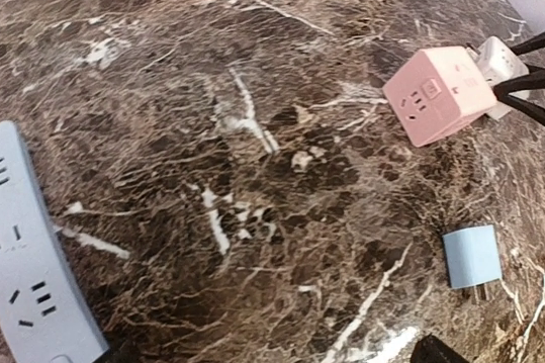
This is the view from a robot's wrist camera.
<question>is the light-blue charger block at column 471, row 247 on the right or left of the robot hand in this shot?</question>
<answer>Right</answer>
<question>Ignoring horizontal offset, is the power strip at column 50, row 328 down or up from the light-blue charger block at column 471, row 247 in the frame?</question>
<answer>Down</answer>
<question>in the frame, does the power strip sit left or right of the light-blue charger block at column 471, row 247?</question>
<answer>Left</answer>
<question>does moving the light-blue charger block at column 471, row 247 to the power strip mean bringing it closer to the camera or farther from the camera?</question>
<answer>Closer</answer>
